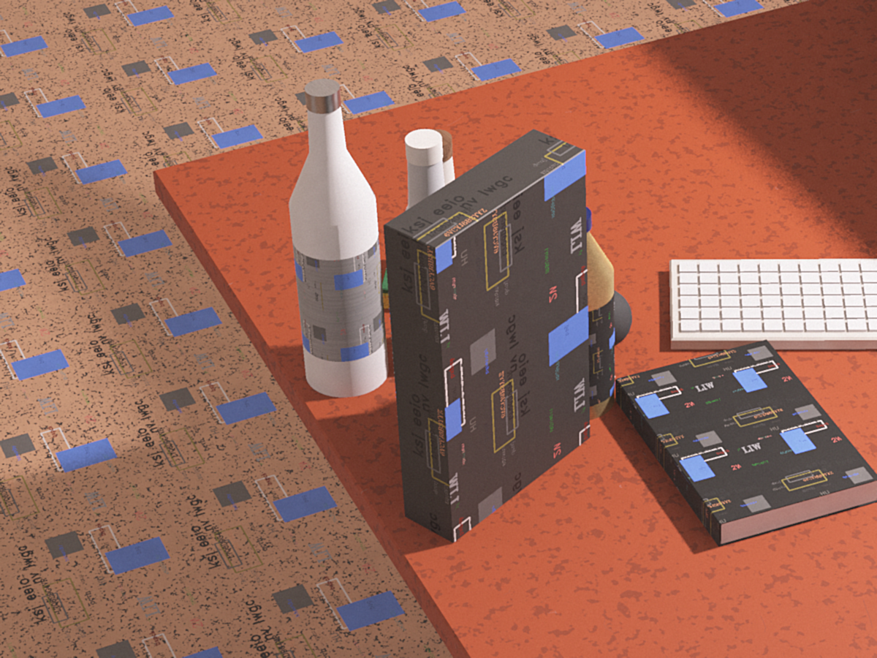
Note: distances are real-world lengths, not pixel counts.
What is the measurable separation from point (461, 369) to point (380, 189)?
0.57m

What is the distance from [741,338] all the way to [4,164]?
2013 millimetres

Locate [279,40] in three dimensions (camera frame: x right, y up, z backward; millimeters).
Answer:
(-276, 500, -4289)

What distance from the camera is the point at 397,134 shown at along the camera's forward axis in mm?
2606

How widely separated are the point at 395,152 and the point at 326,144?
47.2 cm

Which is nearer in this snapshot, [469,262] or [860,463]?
[469,262]

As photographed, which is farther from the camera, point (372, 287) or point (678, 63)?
point (678, 63)

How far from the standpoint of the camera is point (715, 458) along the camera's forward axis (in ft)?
6.90

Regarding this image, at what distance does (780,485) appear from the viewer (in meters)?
2.07

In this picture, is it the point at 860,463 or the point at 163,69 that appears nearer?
the point at 860,463

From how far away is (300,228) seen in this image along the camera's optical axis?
2.15 m

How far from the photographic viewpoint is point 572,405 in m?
2.13

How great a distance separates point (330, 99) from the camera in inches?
82.11

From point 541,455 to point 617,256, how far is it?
1.123ft

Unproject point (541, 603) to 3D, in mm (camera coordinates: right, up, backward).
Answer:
(84, -222, -2002)

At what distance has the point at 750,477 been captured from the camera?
2079 millimetres

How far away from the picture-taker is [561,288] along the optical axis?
2.05 meters
